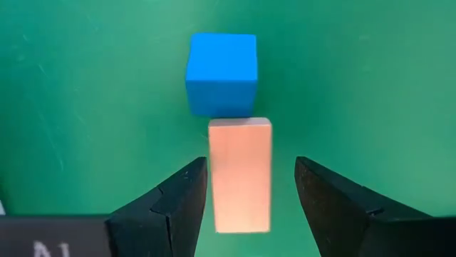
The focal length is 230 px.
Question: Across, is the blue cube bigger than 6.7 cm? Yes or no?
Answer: No

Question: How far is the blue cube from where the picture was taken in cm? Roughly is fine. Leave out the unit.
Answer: 10

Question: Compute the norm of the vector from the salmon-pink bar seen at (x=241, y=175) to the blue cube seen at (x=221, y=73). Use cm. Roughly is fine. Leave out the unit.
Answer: 5

